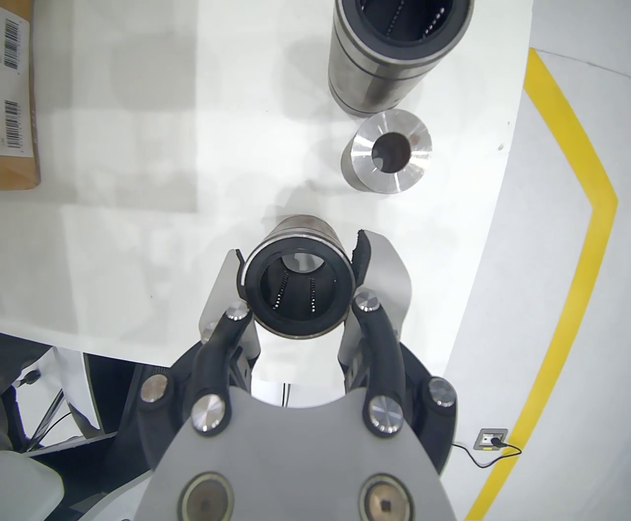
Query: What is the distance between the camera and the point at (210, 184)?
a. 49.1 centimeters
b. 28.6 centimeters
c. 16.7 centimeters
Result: c. 16.7 centimeters
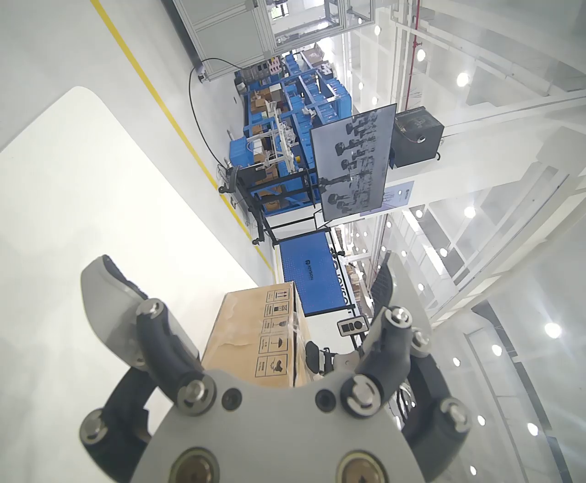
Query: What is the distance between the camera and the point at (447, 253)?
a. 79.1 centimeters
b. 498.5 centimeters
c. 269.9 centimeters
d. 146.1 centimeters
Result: b. 498.5 centimeters
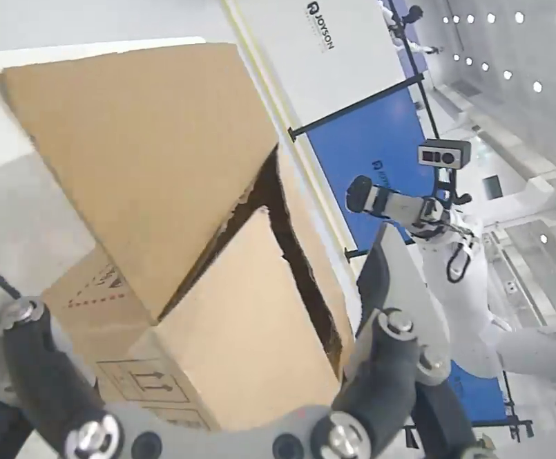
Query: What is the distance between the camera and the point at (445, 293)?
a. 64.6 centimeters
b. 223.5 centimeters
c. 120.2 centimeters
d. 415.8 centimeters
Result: a. 64.6 centimeters
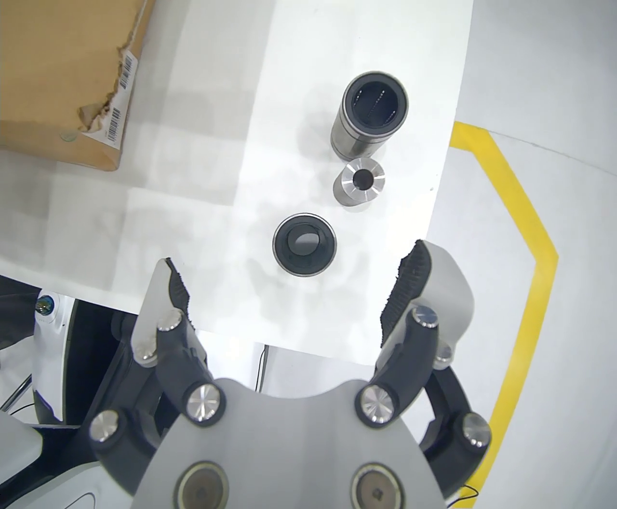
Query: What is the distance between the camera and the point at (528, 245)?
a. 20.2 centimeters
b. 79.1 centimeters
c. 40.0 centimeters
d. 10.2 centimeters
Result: b. 79.1 centimeters
